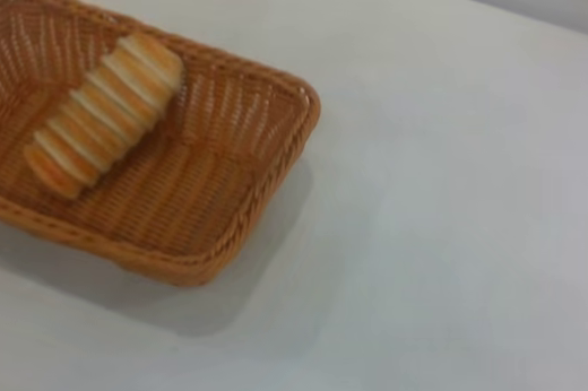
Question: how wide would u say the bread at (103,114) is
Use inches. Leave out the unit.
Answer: 2.4

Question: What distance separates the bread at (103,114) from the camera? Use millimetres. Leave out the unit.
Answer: 524

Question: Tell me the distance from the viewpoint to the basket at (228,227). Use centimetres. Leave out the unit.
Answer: 44.4

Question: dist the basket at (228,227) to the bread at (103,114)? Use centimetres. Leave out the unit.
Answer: 15.6

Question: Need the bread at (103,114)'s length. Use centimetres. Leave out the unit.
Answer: 14.1

